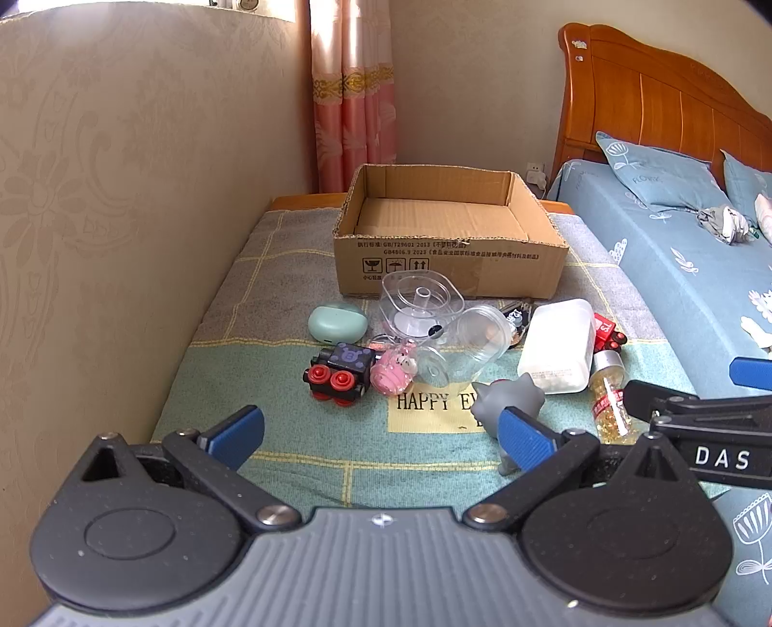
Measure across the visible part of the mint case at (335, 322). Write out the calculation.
Physical size ≈ 6.1 cm
Edge pixels: (307, 323), (368, 321)
Apparent size = sqrt((368 - 307)^2 + (323 - 321)^2) = 61 px
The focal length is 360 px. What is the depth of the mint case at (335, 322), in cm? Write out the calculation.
Distance from the camera = focal length * physical size / apparent size = 360 * 6.1 / 61 = 36.0 cm
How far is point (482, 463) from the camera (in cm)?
26.1
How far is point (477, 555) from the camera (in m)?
0.049
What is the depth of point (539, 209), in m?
0.423
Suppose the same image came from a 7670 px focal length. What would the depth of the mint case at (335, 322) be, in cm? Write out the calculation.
Distance from the camera = focal length * physical size / apparent size = 7670 * 6.1 / 61 = 767.0 cm
